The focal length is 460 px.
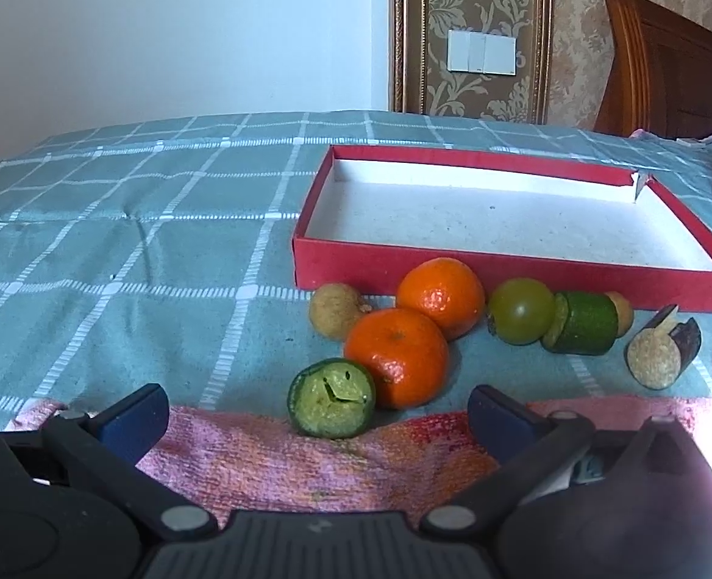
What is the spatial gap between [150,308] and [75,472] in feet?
0.607

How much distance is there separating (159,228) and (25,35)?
2.489ft

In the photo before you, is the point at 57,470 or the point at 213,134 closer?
the point at 57,470

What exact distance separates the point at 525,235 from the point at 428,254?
13.0 centimetres

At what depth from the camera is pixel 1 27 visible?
0.598 m

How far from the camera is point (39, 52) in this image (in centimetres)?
66.4

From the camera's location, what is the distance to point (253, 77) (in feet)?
2.748

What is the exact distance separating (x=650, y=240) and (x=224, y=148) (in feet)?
1.533

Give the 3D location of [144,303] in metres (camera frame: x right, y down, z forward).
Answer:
(-0.124, 0.009, 0.247)

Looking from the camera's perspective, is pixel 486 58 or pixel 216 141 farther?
pixel 486 58

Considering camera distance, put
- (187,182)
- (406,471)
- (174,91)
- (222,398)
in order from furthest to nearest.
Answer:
(174,91) > (187,182) > (222,398) > (406,471)

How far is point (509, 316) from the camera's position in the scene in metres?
0.217

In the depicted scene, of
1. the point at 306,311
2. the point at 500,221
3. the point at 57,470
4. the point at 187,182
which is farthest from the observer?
the point at 187,182

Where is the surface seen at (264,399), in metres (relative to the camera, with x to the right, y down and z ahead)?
(-0.040, 0.049, 0.193)

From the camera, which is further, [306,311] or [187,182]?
[187,182]

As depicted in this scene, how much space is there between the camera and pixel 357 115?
0.641 meters

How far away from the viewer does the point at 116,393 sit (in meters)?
0.187

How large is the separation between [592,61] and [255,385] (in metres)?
1.236

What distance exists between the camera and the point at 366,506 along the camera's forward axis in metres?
0.130

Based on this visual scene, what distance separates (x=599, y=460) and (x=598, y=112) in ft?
4.168

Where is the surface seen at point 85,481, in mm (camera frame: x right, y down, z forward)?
(-50, 37, 69)

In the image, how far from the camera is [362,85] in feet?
2.958

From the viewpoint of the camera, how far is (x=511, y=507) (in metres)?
0.066
